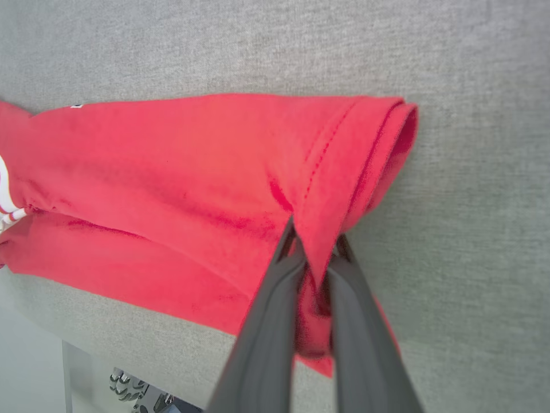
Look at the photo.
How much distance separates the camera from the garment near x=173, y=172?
Roughly 7.2 inches from the viewpoint.
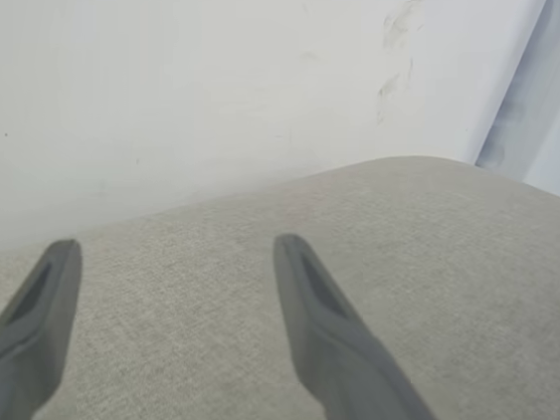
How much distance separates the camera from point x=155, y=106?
Roughly 18.2 inches from the viewpoint.
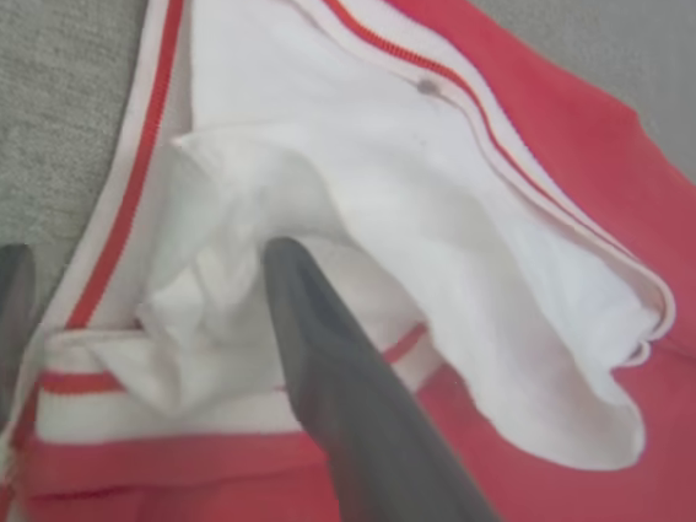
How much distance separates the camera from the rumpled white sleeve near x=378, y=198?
Roughly 5.0 inches from the viewpoint.
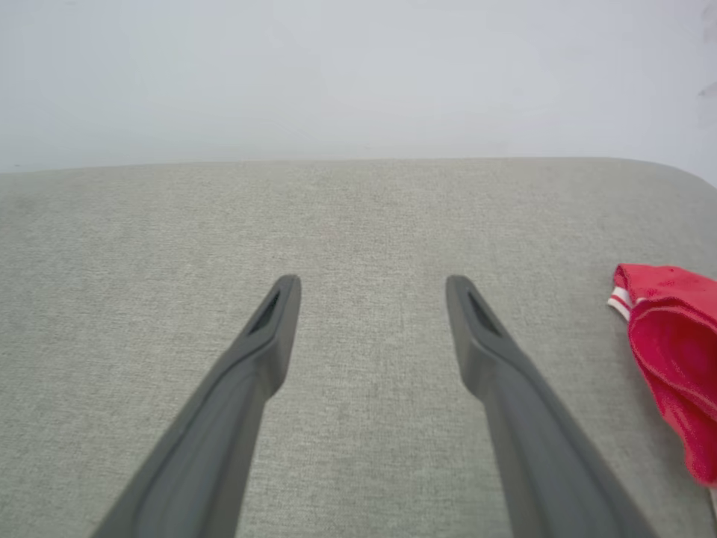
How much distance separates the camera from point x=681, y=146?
Roughly 20.0 inches from the viewpoint.
